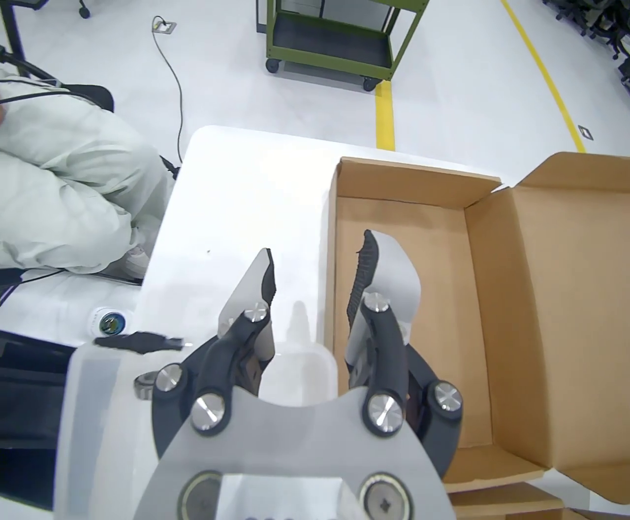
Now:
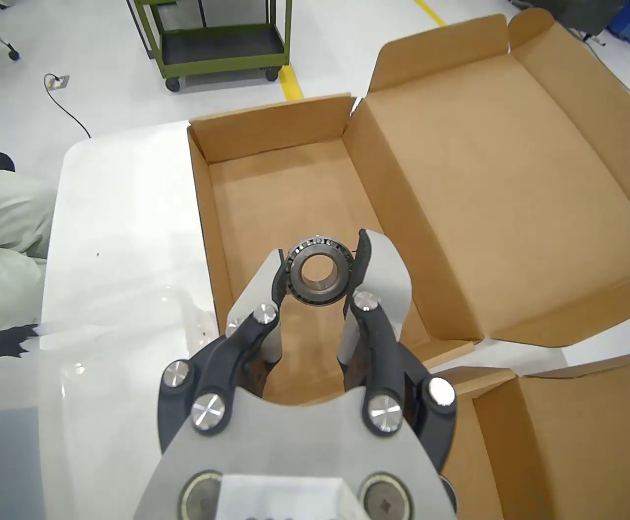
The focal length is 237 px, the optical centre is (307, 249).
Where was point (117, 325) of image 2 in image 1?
[213, 329]
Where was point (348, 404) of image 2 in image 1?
on the gripper
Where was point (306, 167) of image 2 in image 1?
[423, 230]
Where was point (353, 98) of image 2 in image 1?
[499, 183]
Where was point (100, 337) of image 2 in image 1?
[194, 336]
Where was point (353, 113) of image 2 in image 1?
[491, 194]
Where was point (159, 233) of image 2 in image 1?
[271, 250]
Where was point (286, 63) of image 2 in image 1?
[388, 78]
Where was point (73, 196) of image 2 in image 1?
[195, 181]
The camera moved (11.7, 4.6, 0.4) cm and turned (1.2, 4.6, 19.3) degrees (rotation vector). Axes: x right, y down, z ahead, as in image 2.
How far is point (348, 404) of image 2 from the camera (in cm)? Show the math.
In image 1: it moves with the camera, so can't triangulate
Depth by eye ≈ 5.9 cm
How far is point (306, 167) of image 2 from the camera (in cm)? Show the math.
In image 1: (423, 230)
Lens distortion: small
Without the rotation = (423, 230) rotated by (-1.2, -4.6, -19.3) degrees = (389, 203)
Shift in x = 389 - 306 = 83 px
Pixels from centre = 389 - 307 = 82 px
Depth = (focal length * move right - pixels from centre * move ahead) / shift = (237 * 11.7 - 82 * 0.4) / 83 = (2772.9 - 32.8) / 83 = 2740.1 / 83 = 33.0 cm
